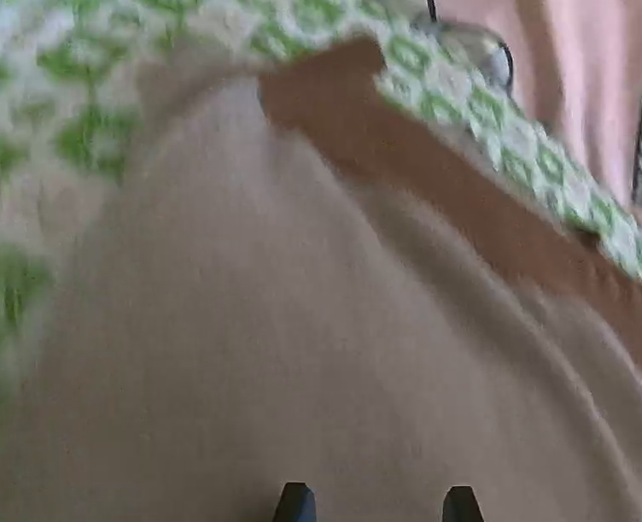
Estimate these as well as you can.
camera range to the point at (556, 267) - 304 mm
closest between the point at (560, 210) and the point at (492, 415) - the point at (492, 415)
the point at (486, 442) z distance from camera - 182 mm
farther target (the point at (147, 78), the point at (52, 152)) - the point at (147, 78)
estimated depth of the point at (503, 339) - 216 mm
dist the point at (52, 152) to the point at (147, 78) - 75 mm
